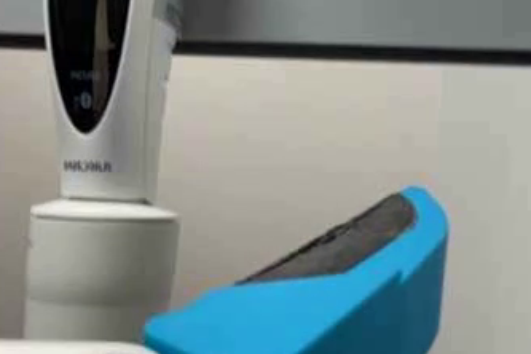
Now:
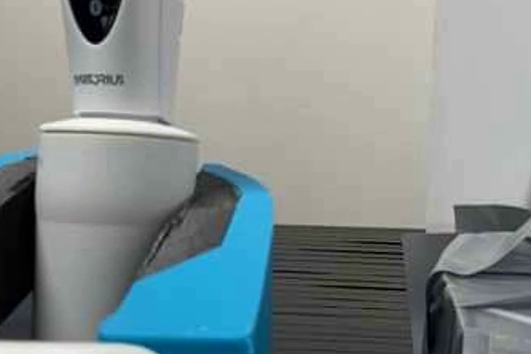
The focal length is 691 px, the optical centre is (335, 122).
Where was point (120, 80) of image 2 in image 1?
moved
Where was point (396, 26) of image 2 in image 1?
[406, 154]
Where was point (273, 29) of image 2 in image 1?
[277, 151]
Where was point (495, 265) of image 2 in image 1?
out of view
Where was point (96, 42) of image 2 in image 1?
moved
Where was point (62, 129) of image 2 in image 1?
moved
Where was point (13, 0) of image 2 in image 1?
[14, 109]
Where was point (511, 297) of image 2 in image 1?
out of view
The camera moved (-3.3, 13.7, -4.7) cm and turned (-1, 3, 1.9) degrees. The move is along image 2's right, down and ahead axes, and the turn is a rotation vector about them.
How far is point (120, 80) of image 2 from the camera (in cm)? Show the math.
Same point in image 1: it moved, so can't triangulate
Estimated depth ≈ 11.4 cm
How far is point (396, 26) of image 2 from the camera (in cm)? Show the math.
Same point in image 1: (406, 154)
Lens distortion: small
With the camera's turn undone = (406, 154) rotated by (1, -3, -1.9) degrees = (370, 140)
Parallax in y = 140 − 26 = 114 px
Pixels from centre = 140 − 122 = 18 px
Depth = (focal length × move down − pixels from centre × move ahead) ÷ parallax = (691 × 13.7 − 18 × (-4.7)) ÷ 114 = (9466.7 − (-84.6)) ÷ 114 = 9551.3 ÷ 114 = 83.8 cm
